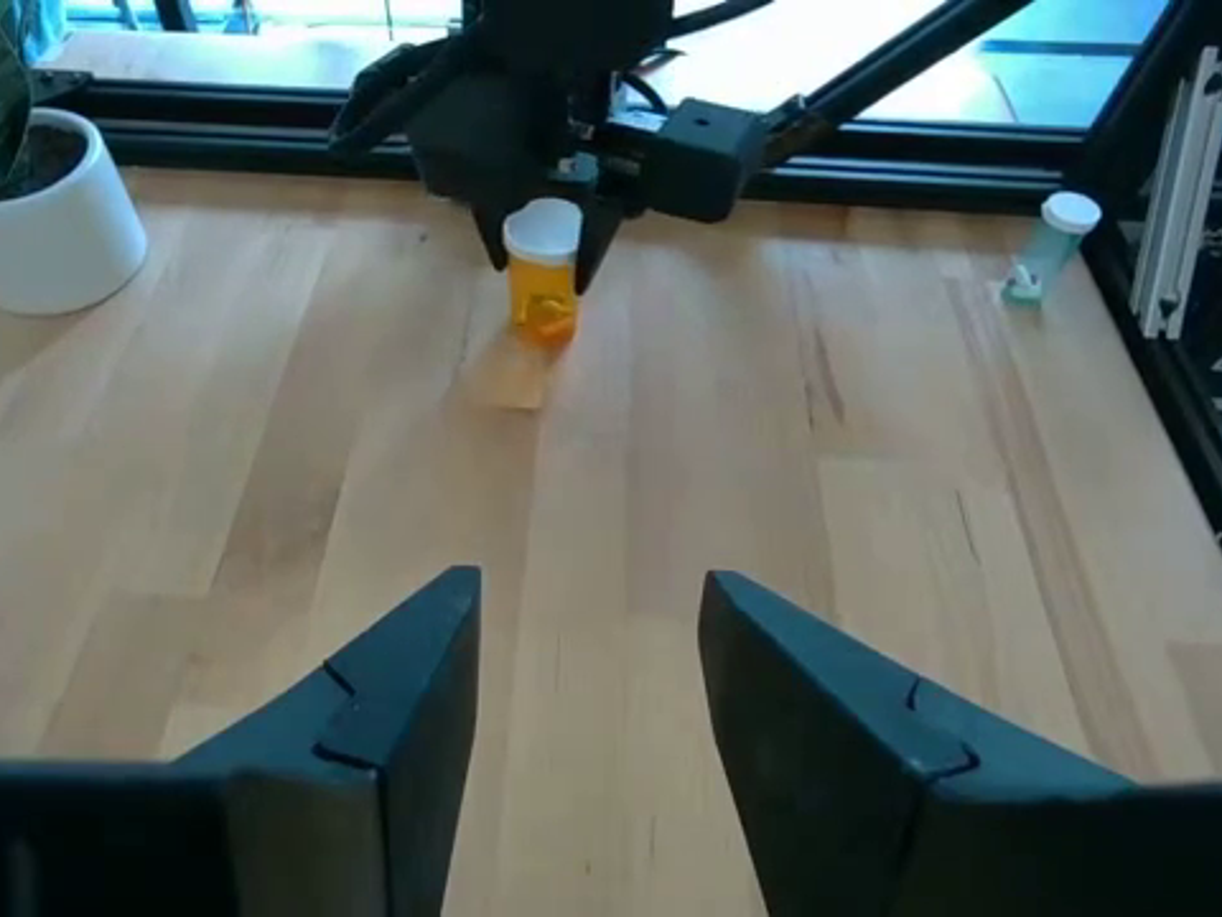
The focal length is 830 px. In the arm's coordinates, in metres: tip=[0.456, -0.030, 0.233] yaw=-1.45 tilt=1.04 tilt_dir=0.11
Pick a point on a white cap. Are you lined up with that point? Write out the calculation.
White cap: pixel (543, 227)
Going straight down, the gripper lands: below the picture
Gap right in the picture ≈ 0.004 m
Gap up in the picture ≈ 0.301 m
Picture right, in the arm's axes = (cos(yaw), sin(yaw)) = (cos(-1.45), sin(-1.45)) = (0.121, -0.993)
Picture up, in the arm's axes = (-sin(yaw), cos(yaw)) = (0.993, 0.121)
Move = gap right · picture right + gap up · picture up = 0.004 · (0.121, -0.993) + 0.301 · (0.993, 0.121) = (0.299, 0.032) m
New position = tip + move = (0.456, -0.030) + (0.299, 0.032) = (0.755, 0.002) m
Length of the move = √(0.299² + 0.032²) = 0.301 m
Lined up (within 0.02 m)? 0.301 ≥ 0.02, so no
